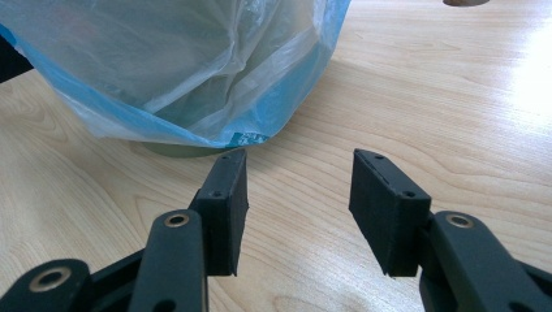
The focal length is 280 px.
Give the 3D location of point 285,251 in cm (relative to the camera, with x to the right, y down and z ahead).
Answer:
(0.6, 5.2, 15.3)

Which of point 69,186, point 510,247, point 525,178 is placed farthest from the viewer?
point 69,186

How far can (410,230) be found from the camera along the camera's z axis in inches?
2.84

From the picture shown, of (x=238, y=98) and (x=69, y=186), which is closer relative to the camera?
(x=238, y=98)

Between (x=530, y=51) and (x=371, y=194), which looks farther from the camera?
(x=530, y=51)

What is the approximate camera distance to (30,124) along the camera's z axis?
1.064 feet

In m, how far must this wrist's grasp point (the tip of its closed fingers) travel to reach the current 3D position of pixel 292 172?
0.08

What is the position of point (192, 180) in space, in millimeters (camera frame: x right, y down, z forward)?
(-61, 18, 207)

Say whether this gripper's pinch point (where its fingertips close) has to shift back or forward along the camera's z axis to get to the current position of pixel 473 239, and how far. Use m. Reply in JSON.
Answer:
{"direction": "back", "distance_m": 0.053}

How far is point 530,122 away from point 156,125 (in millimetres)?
240

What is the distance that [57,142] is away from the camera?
28.3cm

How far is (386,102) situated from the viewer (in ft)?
0.76

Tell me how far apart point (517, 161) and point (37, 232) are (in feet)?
1.04

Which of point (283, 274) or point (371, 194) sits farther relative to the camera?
point (283, 274)

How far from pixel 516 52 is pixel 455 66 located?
53mm

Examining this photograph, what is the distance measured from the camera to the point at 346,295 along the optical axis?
5.22 inches

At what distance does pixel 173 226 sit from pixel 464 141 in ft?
0.63

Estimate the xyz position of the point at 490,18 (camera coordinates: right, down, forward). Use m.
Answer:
(0.229, -0.146, 0.299)

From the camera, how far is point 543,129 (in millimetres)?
180

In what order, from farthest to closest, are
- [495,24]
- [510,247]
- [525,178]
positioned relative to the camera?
[495,24]
[525,178]
[510,247]

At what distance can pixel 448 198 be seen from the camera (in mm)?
158

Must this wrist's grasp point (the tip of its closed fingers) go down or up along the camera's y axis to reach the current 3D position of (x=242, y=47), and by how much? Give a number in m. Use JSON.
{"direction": "up", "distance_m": 0.067}

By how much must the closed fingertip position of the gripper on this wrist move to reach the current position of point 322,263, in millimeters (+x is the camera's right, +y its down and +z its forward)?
(15, 49, 33)

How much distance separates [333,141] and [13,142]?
33.4 cm

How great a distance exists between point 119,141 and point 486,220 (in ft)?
0.93

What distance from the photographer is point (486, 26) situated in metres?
0.29

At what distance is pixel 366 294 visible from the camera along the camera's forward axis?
0.430 ft
